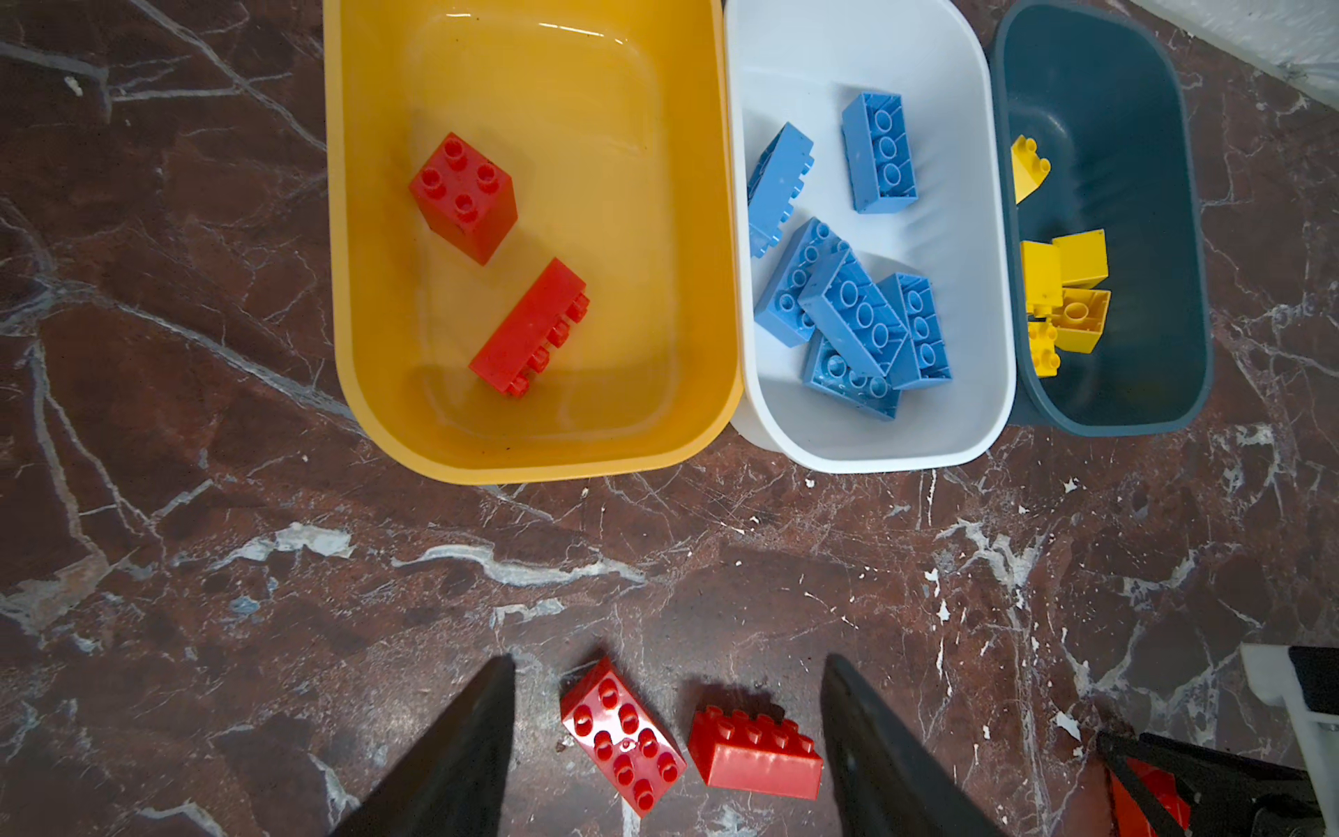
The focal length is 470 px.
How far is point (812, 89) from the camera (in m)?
0.301
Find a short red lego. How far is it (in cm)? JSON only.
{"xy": [634, 754], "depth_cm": 23.4}
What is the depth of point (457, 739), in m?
0.071
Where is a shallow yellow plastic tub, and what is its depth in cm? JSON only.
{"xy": [579, 88], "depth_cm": 26.3}
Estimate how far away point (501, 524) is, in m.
0.243
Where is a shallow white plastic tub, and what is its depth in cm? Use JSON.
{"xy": [806, 50], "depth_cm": 28.0}
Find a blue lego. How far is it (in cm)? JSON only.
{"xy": [872, 117], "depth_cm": 29.3}
